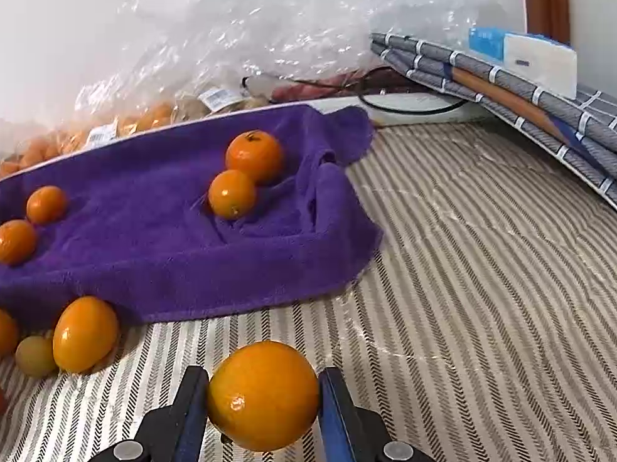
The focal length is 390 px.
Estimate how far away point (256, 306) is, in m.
0.190
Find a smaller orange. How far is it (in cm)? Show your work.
Location: (232, 190)
Edge pixels: (209, 205), (254, 183)
Size in pixels = √((254 − 209)² + (205 − 183)²) = 50 px
Real size ≈ 3.2 cm
Distance = focal length × real size / size in pixels = 390 × 3.2 / 50 = 25.0 cm
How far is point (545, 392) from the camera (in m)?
0.126
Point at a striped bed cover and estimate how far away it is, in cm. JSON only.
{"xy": [501, 335], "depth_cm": 15.2}
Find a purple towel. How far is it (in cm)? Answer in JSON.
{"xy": [138, 241], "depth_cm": 26.0}
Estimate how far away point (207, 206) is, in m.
0.262
